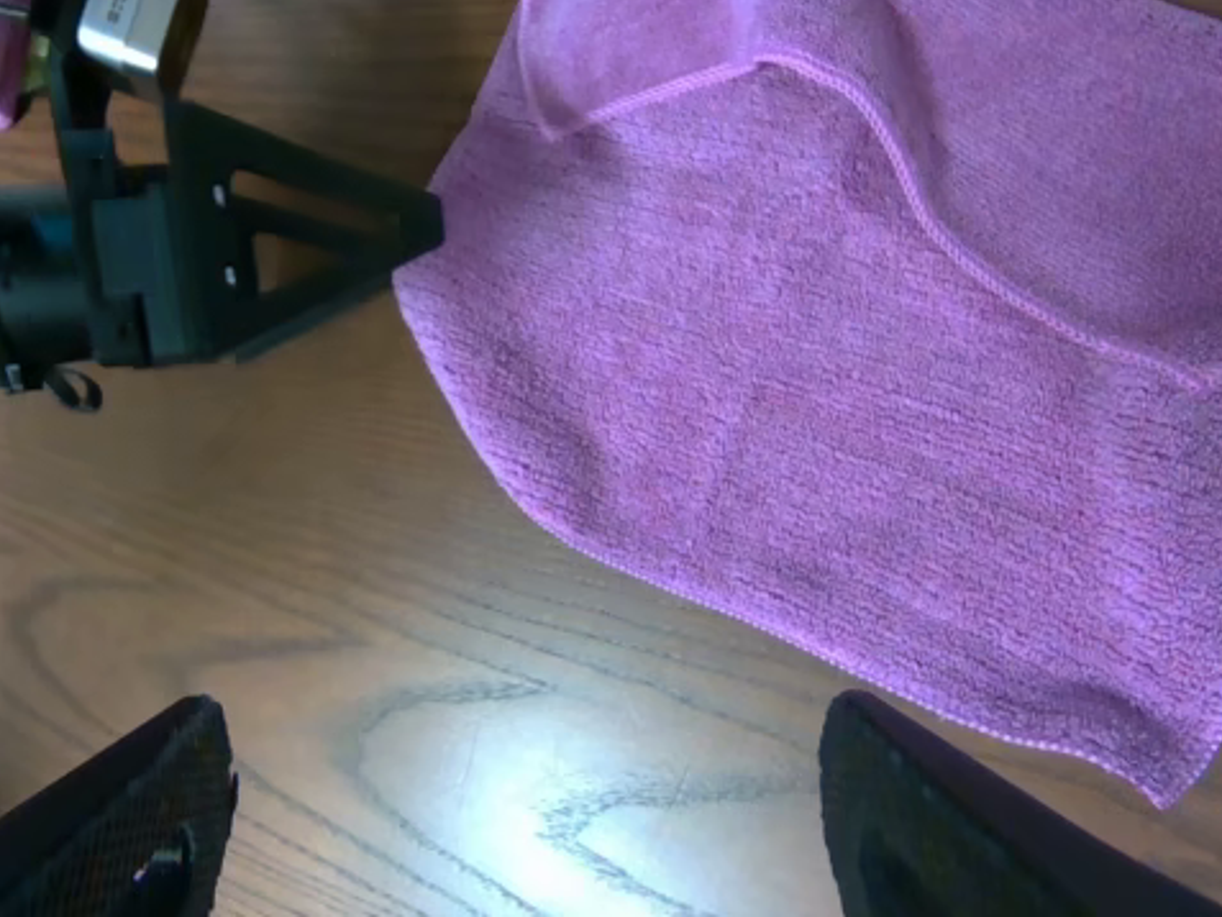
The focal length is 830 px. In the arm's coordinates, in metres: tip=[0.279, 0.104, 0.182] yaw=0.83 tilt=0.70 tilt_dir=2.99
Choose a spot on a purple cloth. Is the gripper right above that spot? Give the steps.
Purple cloth: at (872, 300)
Going straight down, the gripper lands at: (769, 636)
Gap right in the image: about 0.037 m
Gap up in the image: about 0.107 m
Image right, in the arm's axes = (cos(yaw), sin(yaw)) = (cos(0.83), sin(0.83)) = (0.675, 0.738)
Image up, in the arm's axes = (-sin(yaw), cos(yaw)) = (-0.738, 0.675)
Move = gap right * image right + gap up * image up = 0.037 * (0.675, 0.738) + 0.107 * (-0.738, 0.675) = (-0.054, 0.100) m
Target = tip + move = (0.279, 0.104) + (-0.054, 0.100) = (0.225, 0.204) m
Length of the move = sqrt((-0.054)^2 + 0.100^2) = 0.114 m
Lined up (within 0.02 m)? 0.114 >= 0.02, so no
